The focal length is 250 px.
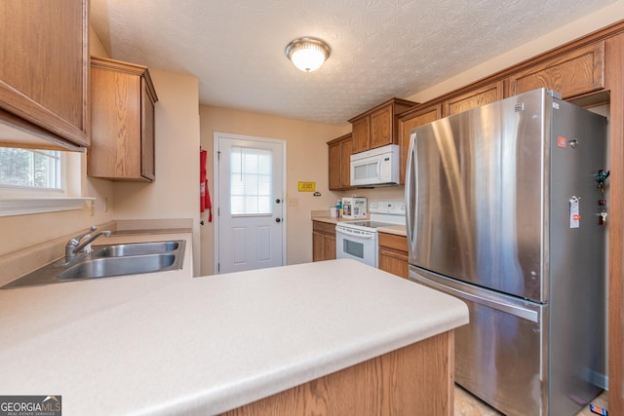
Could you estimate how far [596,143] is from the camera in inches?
57.6

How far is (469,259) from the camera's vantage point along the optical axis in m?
1.50

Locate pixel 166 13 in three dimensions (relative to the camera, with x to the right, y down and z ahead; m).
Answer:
(-0.94, -1.26, 1.62)

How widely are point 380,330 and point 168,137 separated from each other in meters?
2.55

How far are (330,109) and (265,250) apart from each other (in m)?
2.12

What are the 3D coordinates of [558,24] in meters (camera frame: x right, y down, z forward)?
(1.68, -1.25, 1.72)

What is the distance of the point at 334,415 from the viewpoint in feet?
1.72

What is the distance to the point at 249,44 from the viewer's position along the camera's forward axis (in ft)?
6.36

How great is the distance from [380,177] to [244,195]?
5.96ft

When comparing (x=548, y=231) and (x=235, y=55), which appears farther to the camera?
(x=235, y=55)

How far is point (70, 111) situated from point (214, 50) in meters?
1.67

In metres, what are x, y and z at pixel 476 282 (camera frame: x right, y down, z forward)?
(0.96, 0.43, 1.47)

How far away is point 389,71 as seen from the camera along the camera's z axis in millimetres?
2352

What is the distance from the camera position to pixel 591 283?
144 centimetres

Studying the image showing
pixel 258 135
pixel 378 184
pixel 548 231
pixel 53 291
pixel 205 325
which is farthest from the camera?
pixel 258 135

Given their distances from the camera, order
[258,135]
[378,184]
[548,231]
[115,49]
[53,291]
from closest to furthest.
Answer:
1. [53,291]
2. [548,231]
3. [115,49]
4. [378,184]
5. [258,135]

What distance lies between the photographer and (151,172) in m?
2.17

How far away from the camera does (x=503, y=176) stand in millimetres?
1351

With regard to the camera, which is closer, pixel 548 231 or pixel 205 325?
pixel 205 325

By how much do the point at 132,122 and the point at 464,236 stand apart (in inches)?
91.2

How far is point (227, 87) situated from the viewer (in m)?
2.67

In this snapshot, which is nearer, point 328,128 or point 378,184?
point 378,184

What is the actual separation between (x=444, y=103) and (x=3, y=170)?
2789 mm
